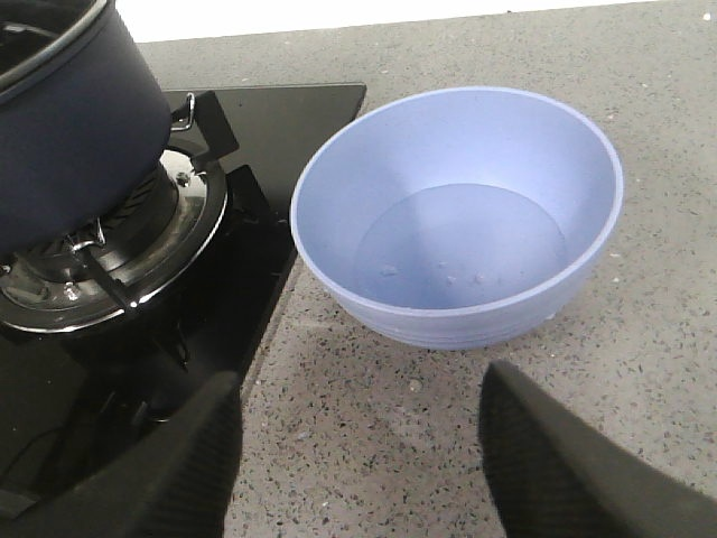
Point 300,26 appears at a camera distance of 54.5 cm.
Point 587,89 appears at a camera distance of 38.9 cm.
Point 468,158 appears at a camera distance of 31.1 cm.
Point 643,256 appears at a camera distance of 29.1 cm.
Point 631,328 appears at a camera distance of 26.5 cm.
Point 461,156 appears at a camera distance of 31.1 cm.
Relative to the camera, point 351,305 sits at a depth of 22.9 cm.
